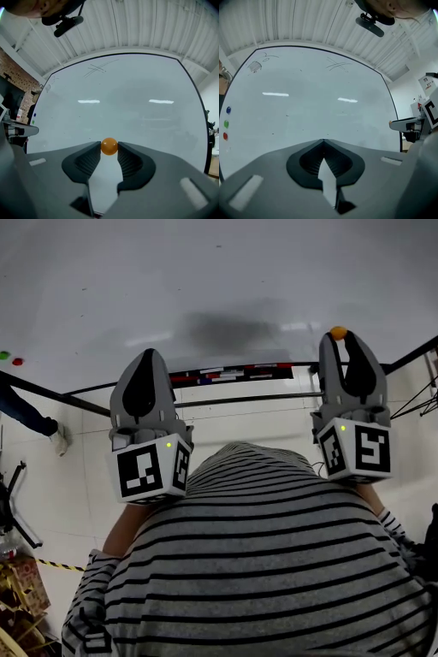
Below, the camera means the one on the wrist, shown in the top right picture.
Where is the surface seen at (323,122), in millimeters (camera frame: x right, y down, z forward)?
(-16, 42, 209)

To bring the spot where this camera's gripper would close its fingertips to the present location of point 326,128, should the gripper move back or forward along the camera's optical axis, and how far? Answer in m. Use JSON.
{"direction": "forward", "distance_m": 0.095}

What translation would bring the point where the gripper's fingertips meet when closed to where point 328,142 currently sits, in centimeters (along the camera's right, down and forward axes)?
(-0.1, -0.1, -1.8)

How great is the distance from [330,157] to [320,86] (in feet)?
0.790

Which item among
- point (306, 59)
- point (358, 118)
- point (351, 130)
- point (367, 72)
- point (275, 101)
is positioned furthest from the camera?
point (367, 72)

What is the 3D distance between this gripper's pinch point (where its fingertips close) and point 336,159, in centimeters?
4.1

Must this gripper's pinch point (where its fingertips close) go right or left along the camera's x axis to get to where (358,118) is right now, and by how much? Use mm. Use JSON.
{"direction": "right", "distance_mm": 125}

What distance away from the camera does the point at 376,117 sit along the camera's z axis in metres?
0.310

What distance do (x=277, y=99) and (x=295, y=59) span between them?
0.245 meters

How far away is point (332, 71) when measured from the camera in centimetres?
31.4

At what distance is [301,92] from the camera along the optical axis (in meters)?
0.219

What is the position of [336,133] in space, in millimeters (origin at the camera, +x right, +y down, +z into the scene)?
(26, 83, 209)

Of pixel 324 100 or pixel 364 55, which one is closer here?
pixel 324 100

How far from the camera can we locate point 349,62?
429mm

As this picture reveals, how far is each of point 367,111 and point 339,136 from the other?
19.8cm

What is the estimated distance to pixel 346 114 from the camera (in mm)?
249

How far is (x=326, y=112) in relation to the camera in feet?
0.734

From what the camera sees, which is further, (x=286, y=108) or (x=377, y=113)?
(x=377, y=113)

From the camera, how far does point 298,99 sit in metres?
0.206

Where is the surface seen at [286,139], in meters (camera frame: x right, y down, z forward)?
(-0.119, 0.088, 0.155)

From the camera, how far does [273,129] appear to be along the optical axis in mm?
150

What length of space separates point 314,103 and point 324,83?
0.110 meters

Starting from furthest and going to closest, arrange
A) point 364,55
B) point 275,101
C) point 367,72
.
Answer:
1. point 364,55
2. point 367,72
3. point 275,101

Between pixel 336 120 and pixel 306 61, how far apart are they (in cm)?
33.8

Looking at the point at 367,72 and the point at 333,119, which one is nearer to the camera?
the point at 333,119

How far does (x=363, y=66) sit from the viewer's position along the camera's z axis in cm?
49.4

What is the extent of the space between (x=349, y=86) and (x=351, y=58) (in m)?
0.383
